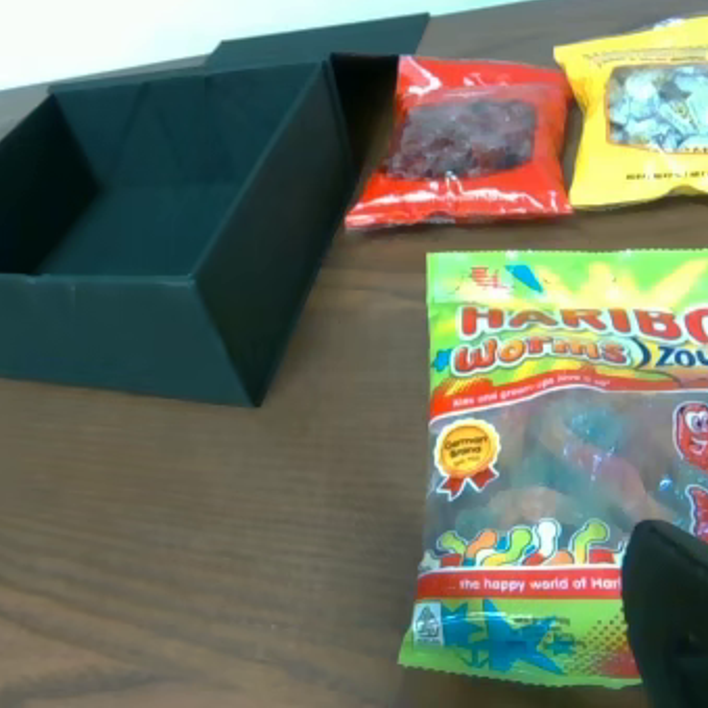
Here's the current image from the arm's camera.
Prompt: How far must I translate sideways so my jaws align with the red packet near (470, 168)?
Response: Around 9.5 cm right.

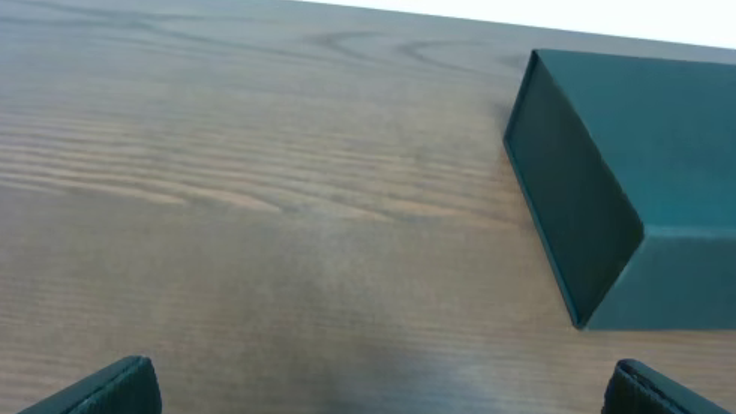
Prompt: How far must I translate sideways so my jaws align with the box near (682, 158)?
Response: Around 16.4 cm right.

